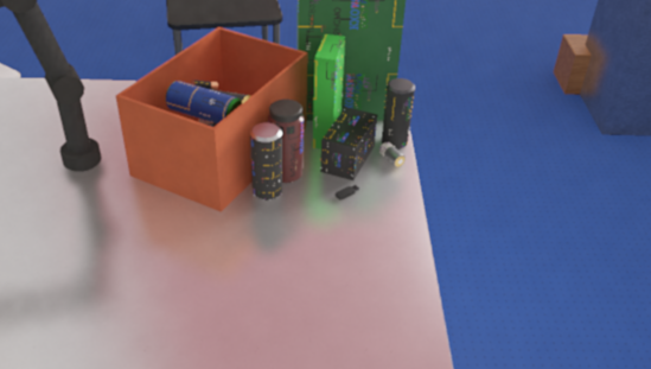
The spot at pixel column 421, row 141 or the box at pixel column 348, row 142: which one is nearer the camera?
box at pixel column 348, row 142
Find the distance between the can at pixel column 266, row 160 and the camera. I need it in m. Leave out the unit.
1.18
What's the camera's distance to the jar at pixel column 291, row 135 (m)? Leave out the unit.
1.21
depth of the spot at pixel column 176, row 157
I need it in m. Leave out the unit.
1.19
